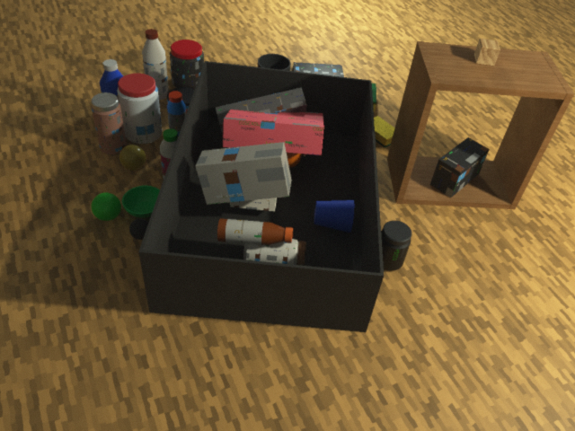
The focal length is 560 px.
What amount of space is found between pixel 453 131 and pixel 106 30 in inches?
42.47

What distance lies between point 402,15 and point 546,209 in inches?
38.94

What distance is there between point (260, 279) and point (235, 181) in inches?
9.73

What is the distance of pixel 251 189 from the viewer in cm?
111.3

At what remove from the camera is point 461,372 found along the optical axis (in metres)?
0.987

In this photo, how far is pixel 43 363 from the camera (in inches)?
37.38

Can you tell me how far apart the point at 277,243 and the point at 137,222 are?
28.4 cm

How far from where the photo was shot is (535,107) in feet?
3.915

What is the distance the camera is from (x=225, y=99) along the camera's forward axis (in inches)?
55.02

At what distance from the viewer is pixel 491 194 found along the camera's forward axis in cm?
131.0

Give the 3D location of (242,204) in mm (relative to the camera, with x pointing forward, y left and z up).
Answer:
(1189, 96, 24)

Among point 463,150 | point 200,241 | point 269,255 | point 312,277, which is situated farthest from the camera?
point 463,150

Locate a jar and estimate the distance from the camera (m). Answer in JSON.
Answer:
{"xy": [394, 244], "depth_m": 1.080}

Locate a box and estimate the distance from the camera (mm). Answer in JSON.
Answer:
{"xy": [244, 173], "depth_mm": 1094}

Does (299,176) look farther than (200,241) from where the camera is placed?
Yes

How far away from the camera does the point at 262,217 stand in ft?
3.993

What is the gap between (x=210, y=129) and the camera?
1420 millimetres

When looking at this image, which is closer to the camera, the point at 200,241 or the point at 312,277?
the point at 312,277

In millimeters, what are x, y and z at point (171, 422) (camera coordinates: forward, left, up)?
(892, 184, -327)
